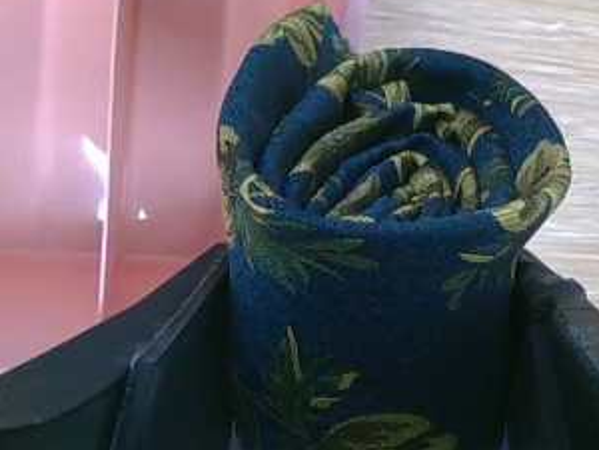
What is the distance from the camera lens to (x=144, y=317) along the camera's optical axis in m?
0.105

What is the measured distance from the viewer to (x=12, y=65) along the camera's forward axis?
0.273 metres

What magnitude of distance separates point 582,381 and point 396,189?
45 millimetres

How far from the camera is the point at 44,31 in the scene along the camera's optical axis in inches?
10.68

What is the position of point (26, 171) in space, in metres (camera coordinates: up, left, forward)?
(0.019, 0.094, 0.283)

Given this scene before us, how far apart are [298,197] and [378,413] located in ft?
0.114

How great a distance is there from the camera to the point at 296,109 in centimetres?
13.6

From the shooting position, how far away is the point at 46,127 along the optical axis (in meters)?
0.280

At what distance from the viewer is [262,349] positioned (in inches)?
4.65

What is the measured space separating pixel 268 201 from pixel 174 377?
0.085 feet

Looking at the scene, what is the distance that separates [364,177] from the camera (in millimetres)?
127

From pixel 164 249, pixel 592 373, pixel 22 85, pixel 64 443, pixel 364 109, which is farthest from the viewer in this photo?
pixel 164 249

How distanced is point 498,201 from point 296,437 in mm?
47

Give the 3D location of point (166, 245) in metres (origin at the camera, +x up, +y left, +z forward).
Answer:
(-0.007, 0.048, 0.296)

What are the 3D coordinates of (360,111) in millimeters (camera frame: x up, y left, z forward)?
(20, -11, 134)

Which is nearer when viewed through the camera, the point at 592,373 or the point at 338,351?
the point at 592,373

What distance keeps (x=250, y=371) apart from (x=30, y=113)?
18.7 centimetres

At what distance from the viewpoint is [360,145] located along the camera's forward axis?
0.425ft

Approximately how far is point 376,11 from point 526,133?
6.83 inches

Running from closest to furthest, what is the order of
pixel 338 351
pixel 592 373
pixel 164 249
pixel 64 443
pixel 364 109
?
pixel 64 443 → pixel 592 373 → pixel 338 351 → pixel 364 109 → pixel 164 249

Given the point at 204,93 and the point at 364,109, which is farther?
the point at 204,93

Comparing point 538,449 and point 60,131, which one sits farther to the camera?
point 60,131

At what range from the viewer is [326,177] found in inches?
5.01
